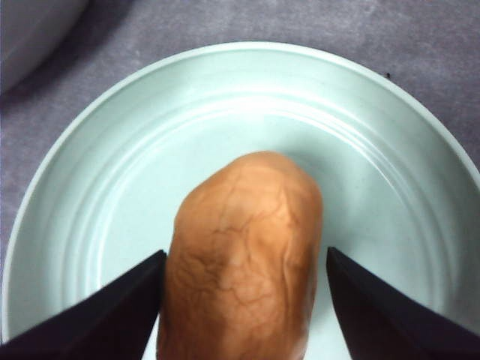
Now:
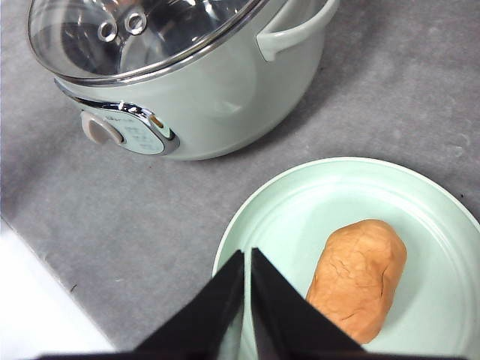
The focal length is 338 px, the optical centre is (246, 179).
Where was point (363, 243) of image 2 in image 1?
[235, 209]
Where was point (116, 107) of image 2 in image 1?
out of view
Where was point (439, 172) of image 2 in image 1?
[348, 46]
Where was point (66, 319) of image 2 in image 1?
out of view
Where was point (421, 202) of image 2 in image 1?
[329, 102]
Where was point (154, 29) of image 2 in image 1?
out of view
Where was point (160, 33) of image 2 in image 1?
out of view
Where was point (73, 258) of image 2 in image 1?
out of view
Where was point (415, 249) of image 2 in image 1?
[335, 181]
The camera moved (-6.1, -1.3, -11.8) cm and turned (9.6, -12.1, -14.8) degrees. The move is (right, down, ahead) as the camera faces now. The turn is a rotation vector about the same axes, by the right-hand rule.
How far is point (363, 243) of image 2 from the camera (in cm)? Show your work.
Same point in image 1: (235, 209)
Lens distortion: small
Corrected for the turn = (235, 209) rotated by (-9.6, 12.1, 14.8) degrees = (292, 273)
Parallax in x = 292 - 363 = -71 px
Pixels from centre = 292 - 246 = 46 px
Depth = (focal length × move right - pixels from centre × move ahead) / parallax = (338 × (-6.1) - 46 × (-11.8)) / (-71) = (-2061.8 - (-542.8)) / (-71) = -1519 / (-71) = 21.4 cm
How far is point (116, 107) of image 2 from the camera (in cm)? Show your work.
Same point in image 1: out of view, so can't triangulate
Depth by eye ≈ 25.2 cm
